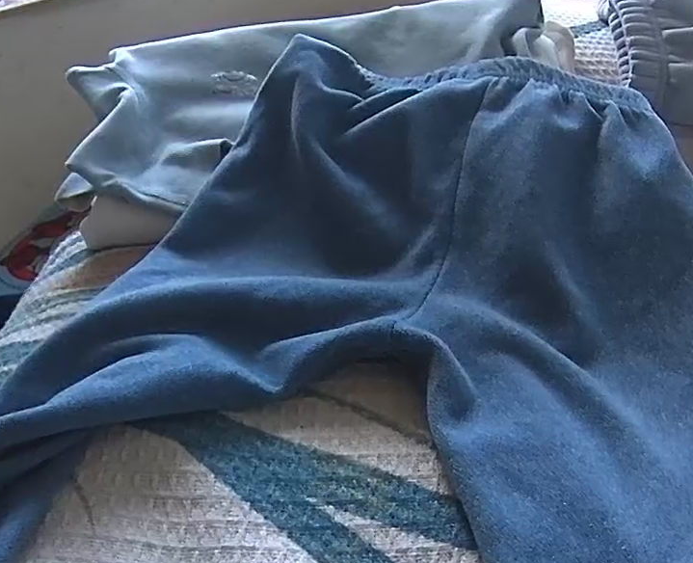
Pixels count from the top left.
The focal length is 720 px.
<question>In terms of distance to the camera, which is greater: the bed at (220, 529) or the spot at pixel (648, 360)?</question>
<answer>the spot at pixel (648, 360)</answer>
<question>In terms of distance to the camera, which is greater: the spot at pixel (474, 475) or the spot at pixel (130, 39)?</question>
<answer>the spot at pixel (130, 39)</answer>
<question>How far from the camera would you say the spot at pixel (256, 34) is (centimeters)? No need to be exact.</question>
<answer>about 47 cm</answer>
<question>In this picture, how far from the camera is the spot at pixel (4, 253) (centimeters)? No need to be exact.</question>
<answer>about 81 cm</answer>
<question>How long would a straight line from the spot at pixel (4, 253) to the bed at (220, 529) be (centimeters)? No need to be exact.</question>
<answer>about 71 cm</answer>
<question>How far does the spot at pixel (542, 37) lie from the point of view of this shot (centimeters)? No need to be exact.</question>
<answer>about 43 cm</answer>
